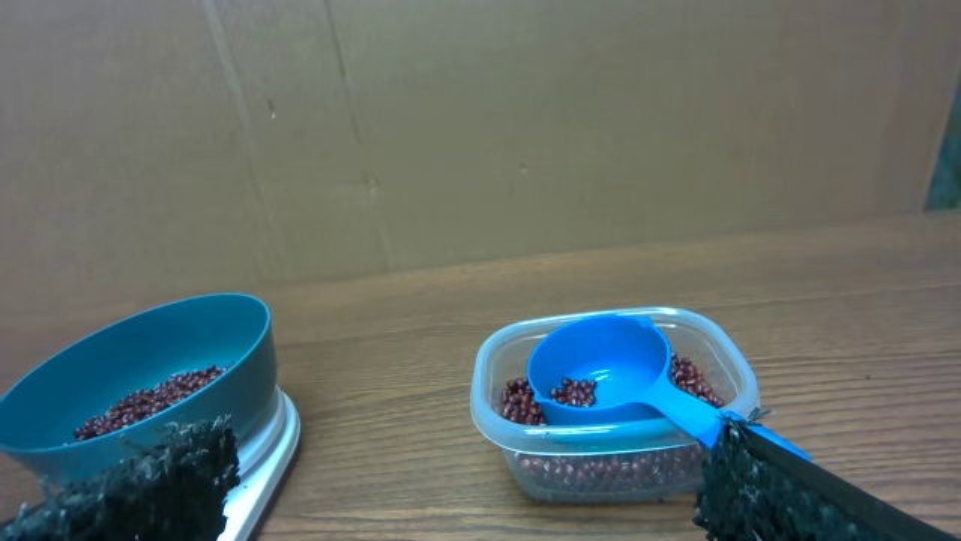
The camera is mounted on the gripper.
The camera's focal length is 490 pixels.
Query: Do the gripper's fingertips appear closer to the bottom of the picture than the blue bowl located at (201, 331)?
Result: yes
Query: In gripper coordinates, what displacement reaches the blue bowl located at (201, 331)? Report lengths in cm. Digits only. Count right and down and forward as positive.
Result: (-23.0, +14.4, +27.1)
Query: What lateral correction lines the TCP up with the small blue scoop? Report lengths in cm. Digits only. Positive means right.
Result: +9.0
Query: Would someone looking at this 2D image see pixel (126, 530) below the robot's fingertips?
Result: yes
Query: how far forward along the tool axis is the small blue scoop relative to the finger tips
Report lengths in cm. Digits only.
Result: 21.2
